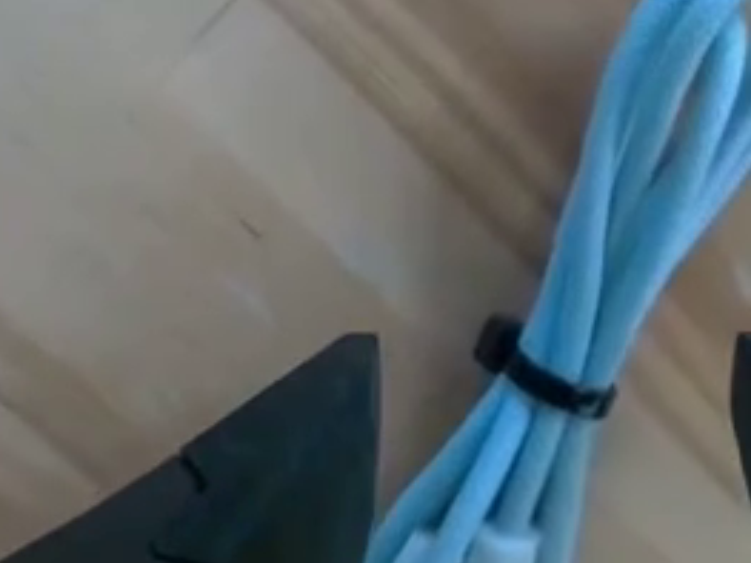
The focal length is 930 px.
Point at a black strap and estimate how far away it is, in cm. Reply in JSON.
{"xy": [501, 355], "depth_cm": 11.2}
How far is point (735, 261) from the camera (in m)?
0.120
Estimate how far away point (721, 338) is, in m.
0.120
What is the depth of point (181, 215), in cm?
11.7
